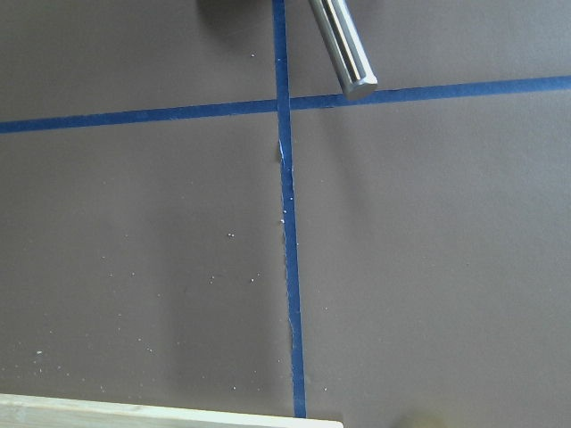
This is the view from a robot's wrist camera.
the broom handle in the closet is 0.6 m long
(1) How far away from the viewer does the point at x=161, y=413 sit? In cm, please. Digits only.
Solution: 35.3
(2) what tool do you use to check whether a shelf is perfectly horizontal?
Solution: a spirit level
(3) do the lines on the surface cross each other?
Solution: yes, they do
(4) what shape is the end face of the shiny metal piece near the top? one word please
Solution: round
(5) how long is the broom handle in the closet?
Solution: the broom handle is 0.6 m long.
(6) Please compare the point at x=334, y=304 and the spot near x=343, y=49 and say which is nearer to the camera.
Solution: spot near x=343, y=49
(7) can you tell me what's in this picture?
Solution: a grey surface marked with crossing blue lines, with a shiny metal rod at the top, a pale strip along the bottom left and a blurry yellowish thing at the bottom edge.
(8) What depth does the camera see the point at x=387, y=248 at? In cm, please. Digits only.
Solution: 33.2
(9) dist the spot near x=343, y=49 to the point at x=161, y=413? In cm, please. Digits only.
Solution: 32.2
